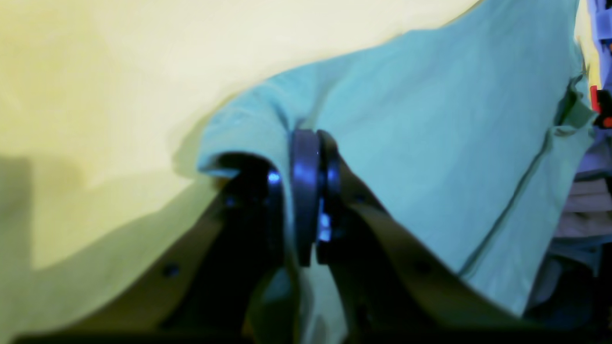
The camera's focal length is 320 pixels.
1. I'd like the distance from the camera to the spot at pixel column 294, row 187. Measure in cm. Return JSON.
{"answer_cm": 10.0}
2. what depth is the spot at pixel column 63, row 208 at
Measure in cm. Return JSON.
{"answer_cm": 9.1}
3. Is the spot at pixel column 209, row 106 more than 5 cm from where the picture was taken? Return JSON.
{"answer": true}
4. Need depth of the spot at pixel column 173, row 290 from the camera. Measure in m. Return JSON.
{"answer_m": 0.059}
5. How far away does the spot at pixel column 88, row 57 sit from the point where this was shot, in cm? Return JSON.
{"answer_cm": 9.3}
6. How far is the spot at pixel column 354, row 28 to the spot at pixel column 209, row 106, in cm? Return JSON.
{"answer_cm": 9.6}
